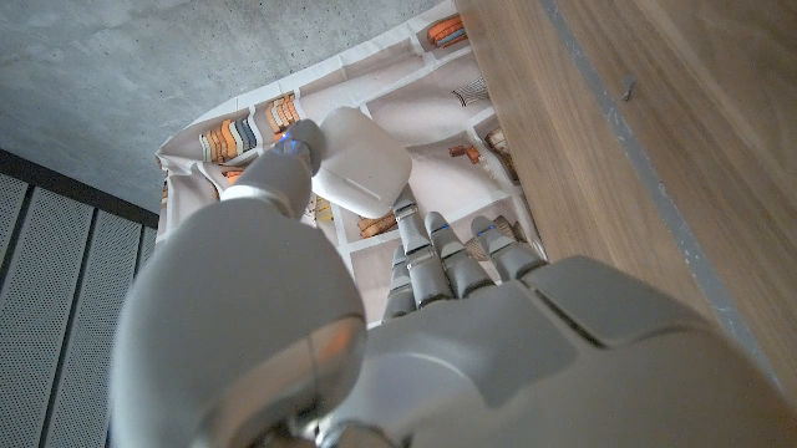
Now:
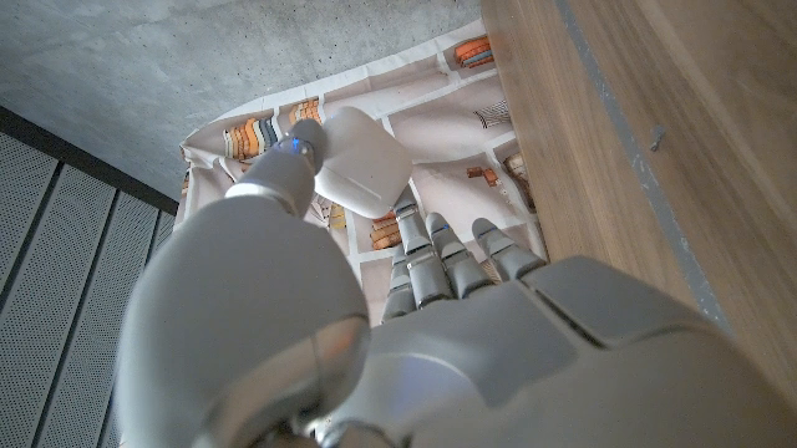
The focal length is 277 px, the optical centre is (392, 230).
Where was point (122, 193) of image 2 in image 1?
[101, 212]
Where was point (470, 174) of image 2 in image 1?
[452, 154]
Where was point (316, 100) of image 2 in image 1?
[292, 94]
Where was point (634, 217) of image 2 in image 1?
[613, 171]
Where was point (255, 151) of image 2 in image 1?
[234, 152]
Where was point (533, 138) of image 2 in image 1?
[511, 110]
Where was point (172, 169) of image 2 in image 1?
[150, 182]
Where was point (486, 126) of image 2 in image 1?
[465, 104]
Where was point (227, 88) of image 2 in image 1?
[199, 92]
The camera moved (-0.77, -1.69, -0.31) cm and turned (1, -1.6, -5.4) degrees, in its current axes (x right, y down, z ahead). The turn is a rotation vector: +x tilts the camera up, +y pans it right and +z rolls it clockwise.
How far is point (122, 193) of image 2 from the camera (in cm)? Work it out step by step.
Match in image 1: (101, 212)
Lens distortion: small
Corrected for the turn = (101, 212) rotated by (-1, 1.6, 5.4) degrees = (120, 191)
Disparity in x = 120 - 122 = -2 px, too small to triangulate
Depth ~ 124.4 cm
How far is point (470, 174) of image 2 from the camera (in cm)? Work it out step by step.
Match in image 1: (452, 154)
Lens distortion: small
Corrected for the turn = (452, 154) rotated by (-1, 1.6, 5.4) degrees = (467, 165)
Disparity in y = 165 - 174 = -9 px, too small to triangulate
Depth ~ 60.7 cm
